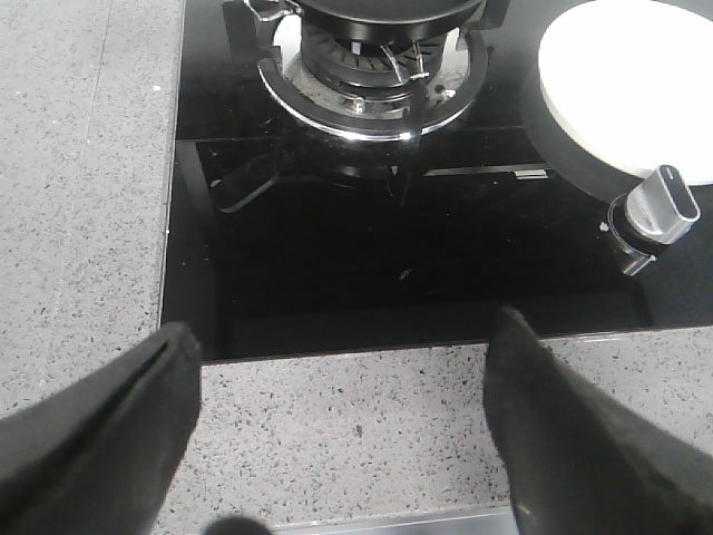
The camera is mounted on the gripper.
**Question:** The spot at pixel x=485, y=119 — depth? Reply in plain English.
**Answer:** I'd estimate 411 mm.

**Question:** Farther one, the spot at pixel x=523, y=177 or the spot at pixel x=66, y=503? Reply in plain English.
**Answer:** The spot at pixel x=523, y=177 is further.

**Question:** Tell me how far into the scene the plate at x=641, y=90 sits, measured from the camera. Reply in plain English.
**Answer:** Approximately 429 mm.

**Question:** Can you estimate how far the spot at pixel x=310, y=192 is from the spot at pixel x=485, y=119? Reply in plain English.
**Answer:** Somewhere around 146 mm.

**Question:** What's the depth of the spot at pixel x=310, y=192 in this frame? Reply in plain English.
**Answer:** Depth: 369 mm.

